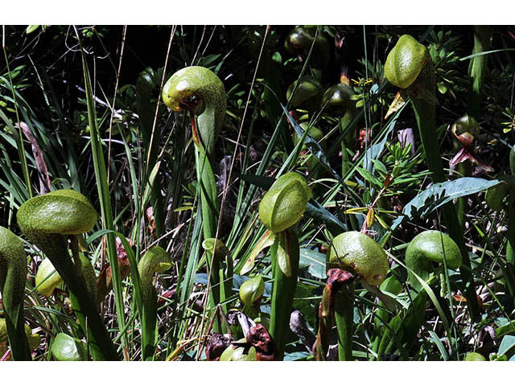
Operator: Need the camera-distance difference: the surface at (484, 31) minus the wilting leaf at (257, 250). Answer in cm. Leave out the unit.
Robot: 48.6
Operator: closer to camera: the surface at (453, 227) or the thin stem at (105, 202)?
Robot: thin stem at (105, 202)
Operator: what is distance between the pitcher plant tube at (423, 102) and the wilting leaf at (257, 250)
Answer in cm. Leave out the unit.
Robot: 33.7
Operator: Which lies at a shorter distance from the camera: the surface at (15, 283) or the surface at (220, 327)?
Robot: surface at (15, 283)
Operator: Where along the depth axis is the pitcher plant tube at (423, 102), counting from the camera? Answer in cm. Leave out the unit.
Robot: 119.8
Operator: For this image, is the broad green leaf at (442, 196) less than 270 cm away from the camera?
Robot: Yes.
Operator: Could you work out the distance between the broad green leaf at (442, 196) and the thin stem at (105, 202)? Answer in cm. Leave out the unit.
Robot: 44.3
